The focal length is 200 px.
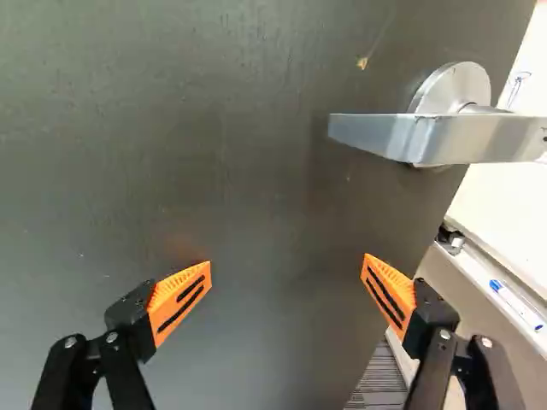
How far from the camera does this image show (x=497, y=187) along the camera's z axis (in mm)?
494

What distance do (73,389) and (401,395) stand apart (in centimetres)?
115.6

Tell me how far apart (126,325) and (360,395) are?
1064 mm

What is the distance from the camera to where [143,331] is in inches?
4.24

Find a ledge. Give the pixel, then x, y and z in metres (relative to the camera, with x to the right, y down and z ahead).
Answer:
(505, 277), at (0.534, 0.151, 0.466)

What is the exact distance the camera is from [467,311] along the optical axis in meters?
0.630

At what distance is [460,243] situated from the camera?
1.902 feet

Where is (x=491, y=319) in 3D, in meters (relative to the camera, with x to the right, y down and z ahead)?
(0.591, 0.295, 0.549)

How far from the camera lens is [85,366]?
9.0 cm

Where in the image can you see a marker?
(517, 305)

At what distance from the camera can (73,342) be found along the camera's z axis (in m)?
0.095

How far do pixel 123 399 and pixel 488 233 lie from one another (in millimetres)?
741

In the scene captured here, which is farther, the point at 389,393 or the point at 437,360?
the point at 389,393

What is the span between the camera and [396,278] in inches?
5.59

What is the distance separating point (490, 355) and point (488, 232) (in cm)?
61.1

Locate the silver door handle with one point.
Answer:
(435, 136)

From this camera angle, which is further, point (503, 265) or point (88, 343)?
point (503, 265)

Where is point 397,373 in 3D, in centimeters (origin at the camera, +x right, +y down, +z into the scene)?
(51.9, 70.7, 88.2)

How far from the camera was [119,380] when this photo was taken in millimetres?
82

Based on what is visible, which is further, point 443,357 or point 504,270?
point 504,270
